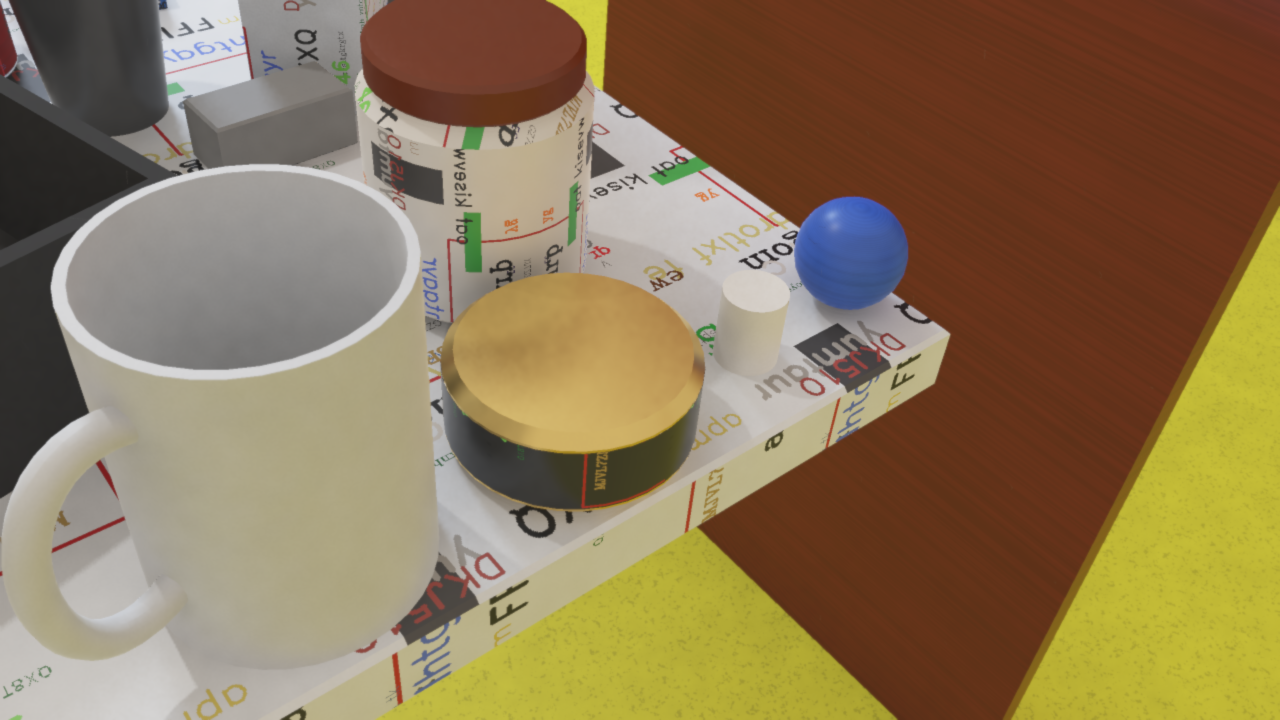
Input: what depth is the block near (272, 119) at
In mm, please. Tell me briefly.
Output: The depth is 482 millimeters.
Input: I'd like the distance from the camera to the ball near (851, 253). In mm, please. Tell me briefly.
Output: Somewhere near 426 millimeters.
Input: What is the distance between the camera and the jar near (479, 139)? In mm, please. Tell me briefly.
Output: That's 376 millimeters.
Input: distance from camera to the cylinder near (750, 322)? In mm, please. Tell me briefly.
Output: It's roughly 406 millimeters from the lens.
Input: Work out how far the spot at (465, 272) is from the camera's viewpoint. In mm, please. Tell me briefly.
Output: About 409 millimeters from the camera.
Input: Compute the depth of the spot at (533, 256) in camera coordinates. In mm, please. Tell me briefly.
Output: 412 millimeters from the camera.
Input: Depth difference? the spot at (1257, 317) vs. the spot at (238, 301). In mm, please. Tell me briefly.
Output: About 1161 millimeters.
